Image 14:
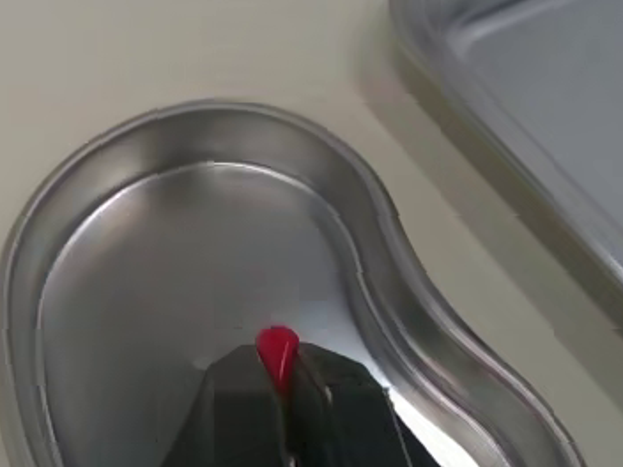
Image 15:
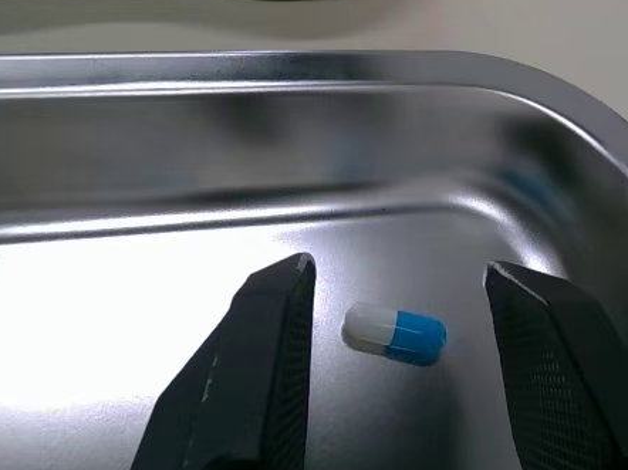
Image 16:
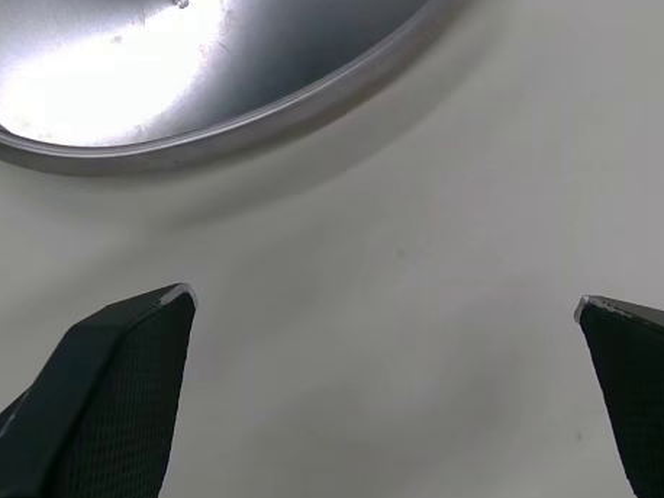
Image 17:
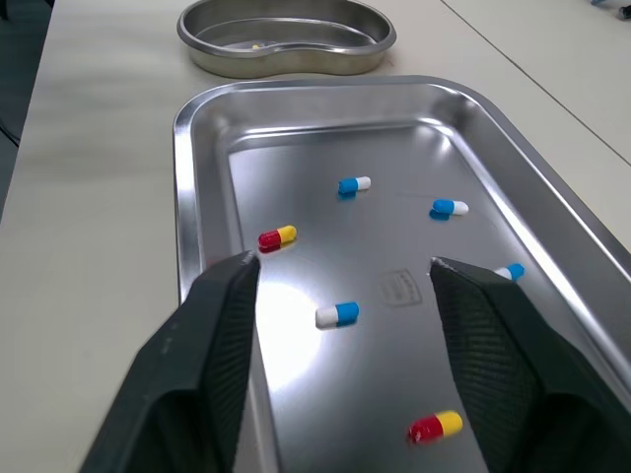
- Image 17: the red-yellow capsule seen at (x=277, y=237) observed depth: 19 centimetres.
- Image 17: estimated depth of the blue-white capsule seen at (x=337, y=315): 17 centimetres.
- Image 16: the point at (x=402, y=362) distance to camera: 13 centimetres.
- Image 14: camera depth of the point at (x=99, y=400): 17 centimetres.
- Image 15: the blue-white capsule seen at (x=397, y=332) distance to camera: 11 centimetres.
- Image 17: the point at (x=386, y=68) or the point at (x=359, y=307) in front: The point at (x=359, y=307).
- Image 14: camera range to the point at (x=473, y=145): 24 centimetres.
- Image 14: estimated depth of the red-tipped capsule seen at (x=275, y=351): 9 centimetres.
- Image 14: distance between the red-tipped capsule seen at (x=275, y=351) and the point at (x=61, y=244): 12 centimetres.
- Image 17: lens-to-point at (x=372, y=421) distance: 15 centimetres.
